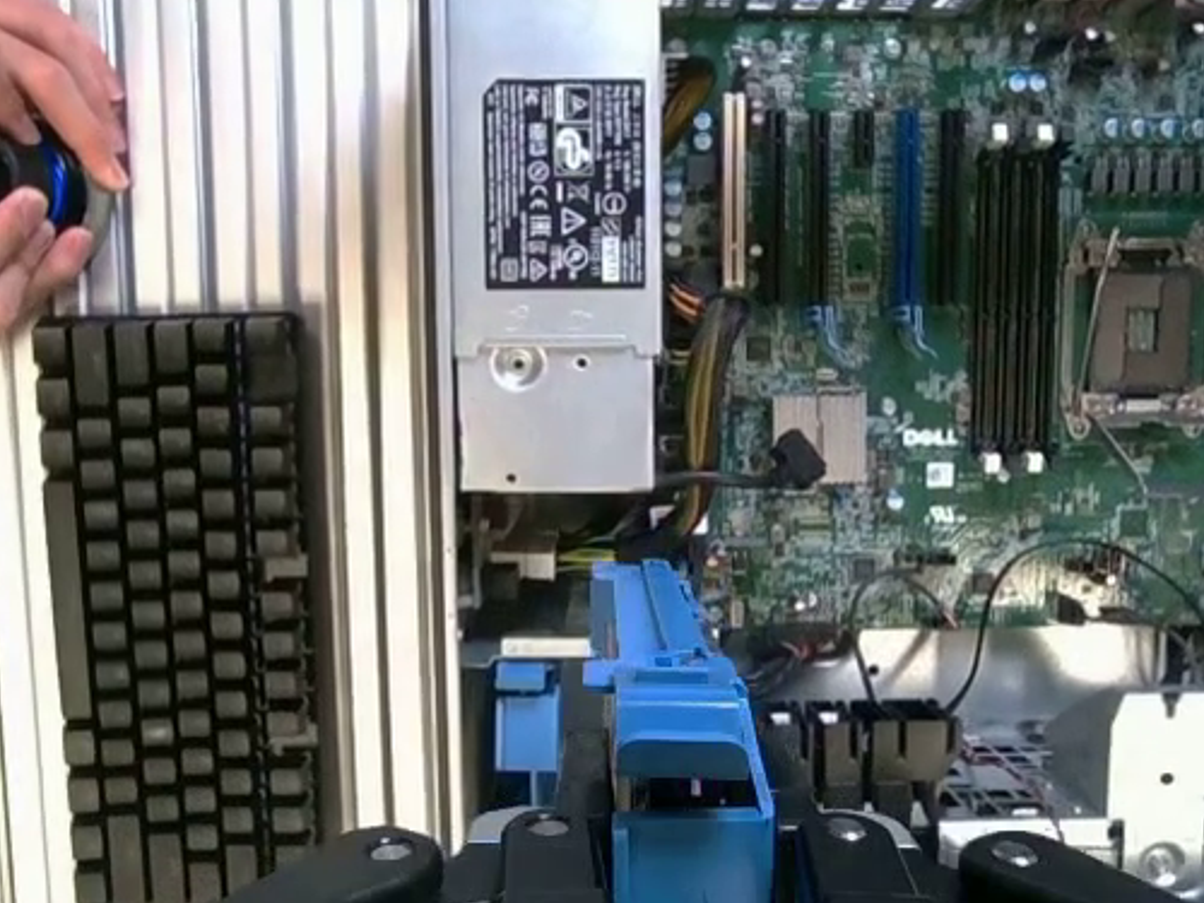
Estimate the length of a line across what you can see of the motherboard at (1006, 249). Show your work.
True size ≈ 25.8 cm
Endpoints: (1000, 4), (1014, 551)
Size in the image = √((1014 − 1000)² + (551 − 4)²) = 547 px
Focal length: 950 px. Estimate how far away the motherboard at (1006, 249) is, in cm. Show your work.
Distance = focal length × true size ÷ size in the image = 950 × 25.8 ÷ 547 = 44.8 cm
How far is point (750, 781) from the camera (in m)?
0.122
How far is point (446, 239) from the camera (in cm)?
29.6
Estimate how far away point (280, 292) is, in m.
0.466
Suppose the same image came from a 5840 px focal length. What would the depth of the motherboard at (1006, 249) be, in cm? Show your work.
Distance = focal length × true size ÷ size in the image = 5840 × 25.8 ÷ 547 = 275.5 cm
